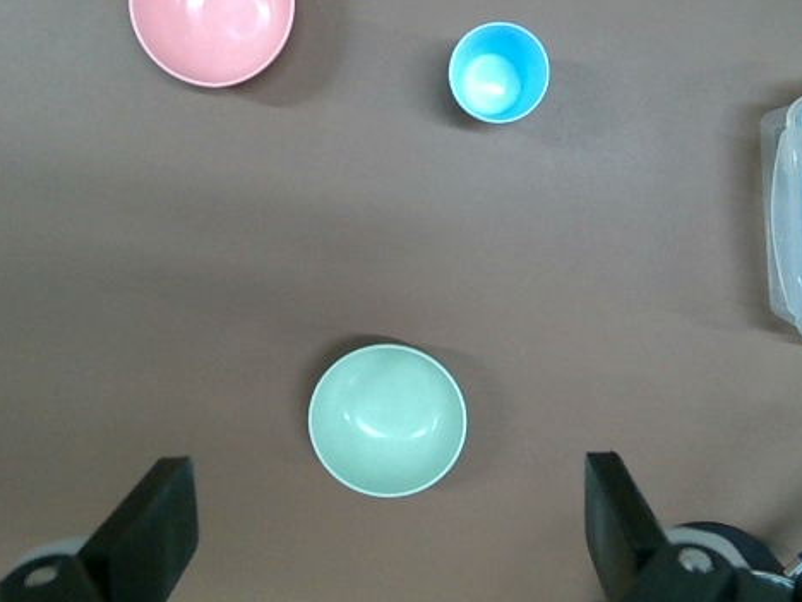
Side to side, the width of the blue bowl at (497, 71) is about 8.1cm.
The blue bowl at (497, 71) has a depth from the camera of 58.1cm.
